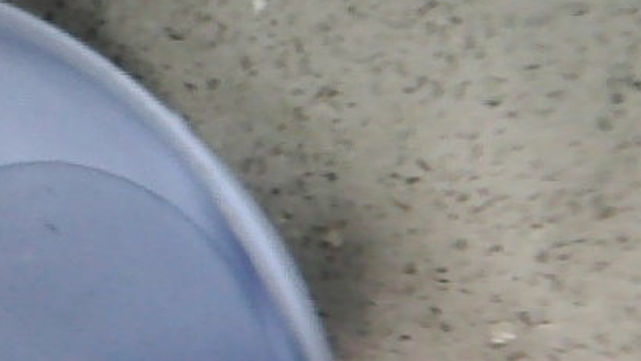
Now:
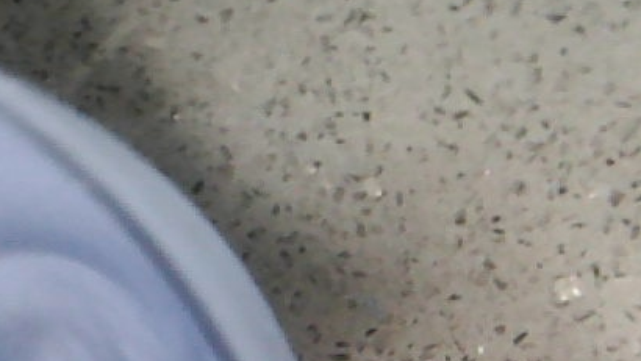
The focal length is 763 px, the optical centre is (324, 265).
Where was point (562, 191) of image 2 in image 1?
[496, 251]
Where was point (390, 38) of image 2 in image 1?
[354, 111]
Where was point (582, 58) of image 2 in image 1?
[516, 137]
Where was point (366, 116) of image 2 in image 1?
[332, 177]
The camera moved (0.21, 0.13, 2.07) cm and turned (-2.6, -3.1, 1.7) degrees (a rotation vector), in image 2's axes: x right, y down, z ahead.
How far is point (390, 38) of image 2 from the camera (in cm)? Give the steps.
Same point in image 1: (354, 111)
Lens distortion: small
With the camera's turn undone = (354, 111) rotated by (2.6, 3.1, -1.7) degrees = (391, 73)
Parallax in y = 73 − 38 = 35 px
Pixels from centre = 73 − 265 = -192 px
Depth = (focal length × move down − pixels from centre × move ahead) / parallax = (763 × 0.13 − (-192) × 2.07) / 35 = (99.19 − (-397.44)) / 35 = 496.63 / 35 = 14.2 cm
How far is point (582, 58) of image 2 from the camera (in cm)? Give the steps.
Same point in image 1: (516, 137)
Lens distortion: small
With the camera's turn undone = (516, 137) rotated by (2.6, 3.1, -1.7) degrees = (558, 92)
Parallax in y = 92 − 58 = 34 px
Pixels from centre = 92 − 265 = -173 px
Depth = (focal length × move down − pixels from centre × move ahead) / parallax = (763 × 0.13 − (-173) × 2.07) / 34 = (99.19 − (-358.11)) / 34 = 457.3 / 34 = 13.5 cm
